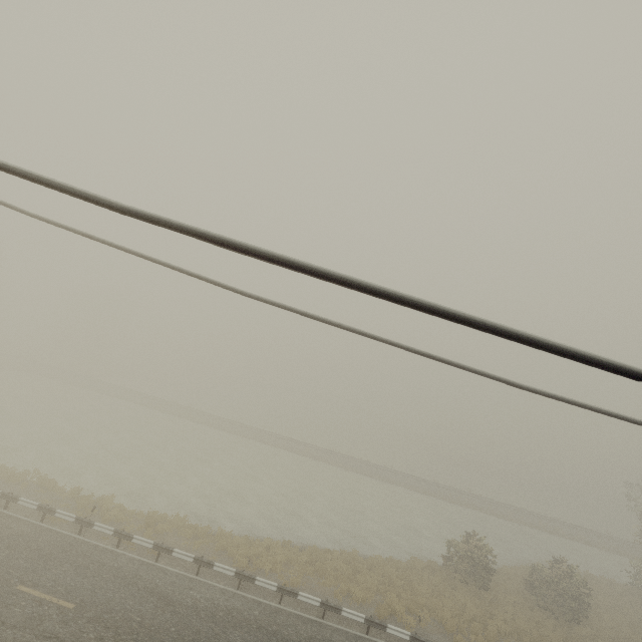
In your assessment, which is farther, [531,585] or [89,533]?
[531,585]

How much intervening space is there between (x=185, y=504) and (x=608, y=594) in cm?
3371

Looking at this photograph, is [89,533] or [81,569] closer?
[81,569]

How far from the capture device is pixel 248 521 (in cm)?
2220

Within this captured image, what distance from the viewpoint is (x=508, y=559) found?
2764 cm

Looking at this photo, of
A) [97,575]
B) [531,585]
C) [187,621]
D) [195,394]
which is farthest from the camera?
[195,394]

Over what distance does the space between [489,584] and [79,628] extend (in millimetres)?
21616

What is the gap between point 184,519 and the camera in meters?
18.8

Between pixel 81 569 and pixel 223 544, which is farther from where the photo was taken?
pixel 223 544

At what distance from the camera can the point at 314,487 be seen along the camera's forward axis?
3303 centimetres

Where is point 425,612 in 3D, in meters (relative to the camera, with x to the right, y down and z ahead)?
(5.19, 14.43, 15.90)

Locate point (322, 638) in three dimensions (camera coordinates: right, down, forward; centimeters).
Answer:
(6, 1291, 1305)

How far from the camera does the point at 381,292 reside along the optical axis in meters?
1.96

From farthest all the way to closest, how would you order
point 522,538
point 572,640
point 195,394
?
point 195,394 > point 522,538 > point 572,640

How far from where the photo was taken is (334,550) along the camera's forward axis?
66.7 ft

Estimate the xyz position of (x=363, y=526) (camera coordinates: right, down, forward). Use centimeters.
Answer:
(354, 1704, 2666)
